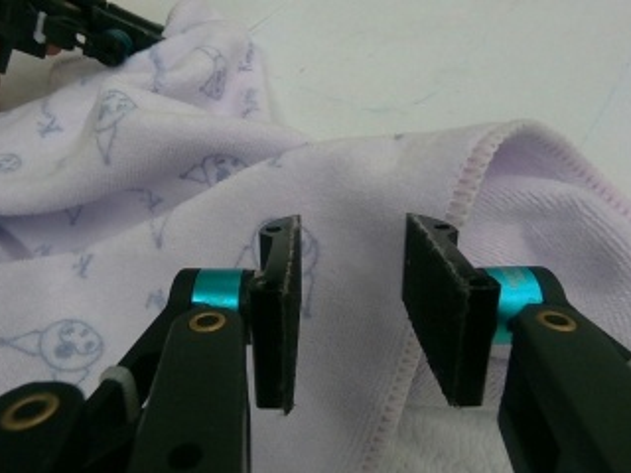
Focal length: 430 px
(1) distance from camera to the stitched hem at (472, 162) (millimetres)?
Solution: Approx. 118 millimetres.
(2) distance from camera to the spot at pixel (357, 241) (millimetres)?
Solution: Approx. 132 millimetres.
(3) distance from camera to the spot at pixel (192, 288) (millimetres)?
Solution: Approx. 81 millimetres.
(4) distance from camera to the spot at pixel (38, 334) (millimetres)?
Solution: Approx. 164 millimetres.
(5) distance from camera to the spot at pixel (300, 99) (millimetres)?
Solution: Approx. 230 millimetres.
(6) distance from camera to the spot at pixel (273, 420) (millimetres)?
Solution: Approx. 126 millimetres.
